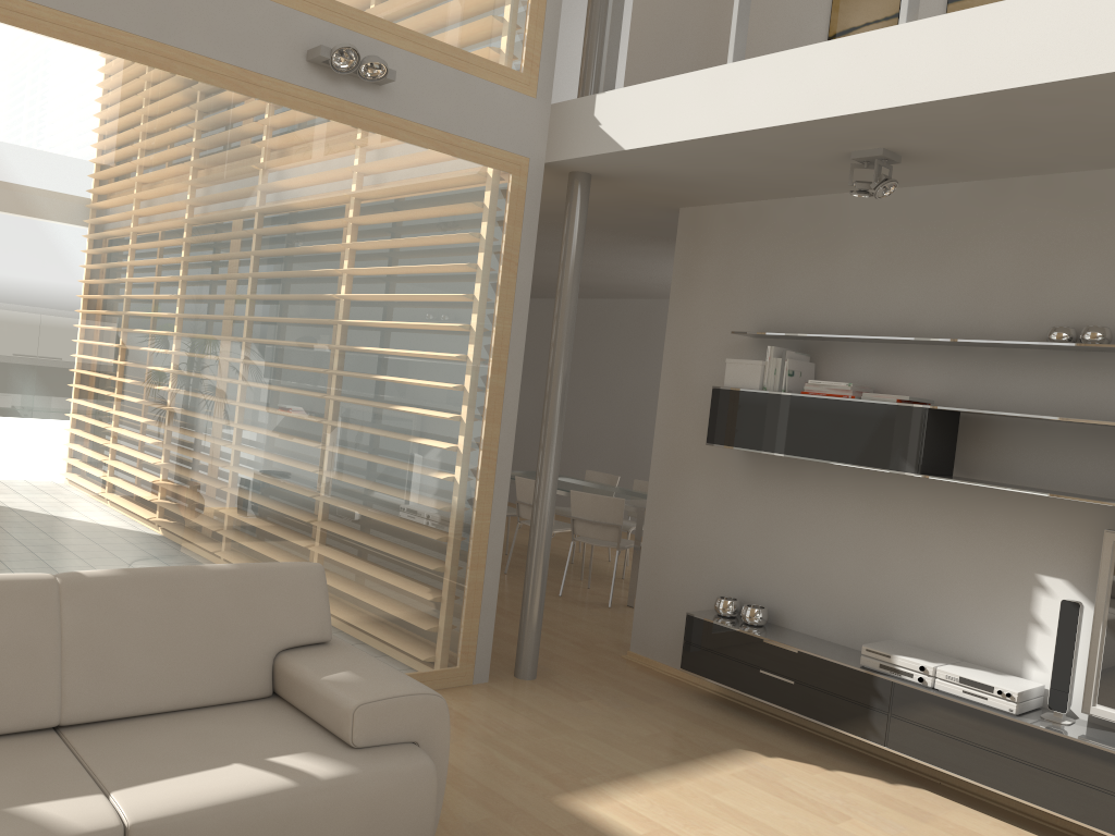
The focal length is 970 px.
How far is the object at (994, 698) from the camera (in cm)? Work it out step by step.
Edge pixels: (934, 687), (1043, 694)
Actual size ≈ 46.0 cm
Size in pixels = √((1043 − 934)² + (694 − 687)²) = 109 px
Distance = focal length × actual size / size in pixels = 970 × 46.0 / 109 = 409.4 cm
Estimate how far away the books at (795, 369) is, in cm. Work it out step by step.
Edge pixels: (797, 352), (797, 393)
Actual size ≈ 20.6 cm
Size in pixels = 393 − 352 = 41 px
Distance = focal length × actual size / size in pixels = 970 × 20.6 / 41 = 487.4 cm
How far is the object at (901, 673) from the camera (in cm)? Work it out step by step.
Edge pixels: (860, 659), (934, 681)
Actual size ≈ 34.7 cm
Size in pixels = √((934 − 860)² + (681 − 659)²) = 77 px
Distance = focal length × actual size / size in pixels = 970 × 34.7 / 77 = 437.1 cm
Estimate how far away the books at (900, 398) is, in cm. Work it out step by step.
Edge pixels: (861, 396), (930, 401)
Actual size ≈ 31.8 cm
Size in pixels = √((930 − 861)² + (401 − 396)²) = 69 px
Distance = focal length × actual size / size in pixels = 970 × 31.8 / 69 = 447.0 cm
